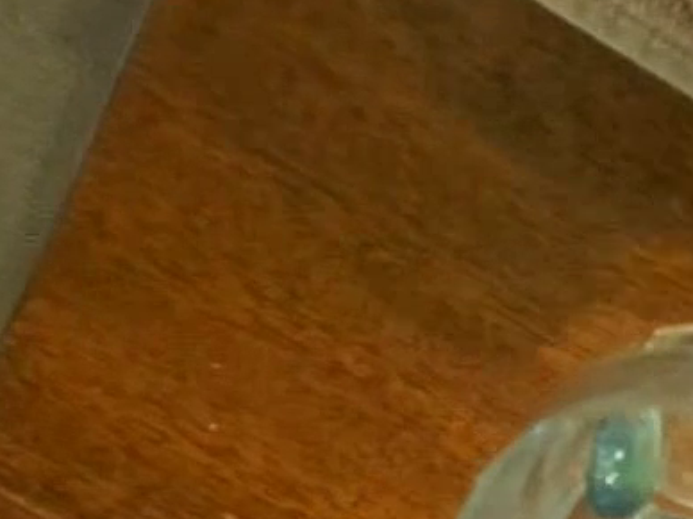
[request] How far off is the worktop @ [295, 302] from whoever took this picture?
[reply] roughly 28.2 centimeters
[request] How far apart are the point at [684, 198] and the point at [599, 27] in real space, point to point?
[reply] roughly 3.7 centimeters
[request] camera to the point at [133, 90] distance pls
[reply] roughly 28.0 centimeters
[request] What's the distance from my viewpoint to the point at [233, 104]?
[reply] roughly 27.4 centimeters
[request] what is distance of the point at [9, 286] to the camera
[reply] roughly 115.8 centimeters
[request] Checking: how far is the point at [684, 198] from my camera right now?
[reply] roughly 25.2 centimeters
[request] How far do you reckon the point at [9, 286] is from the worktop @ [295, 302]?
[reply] roughly 91.5 centimeters
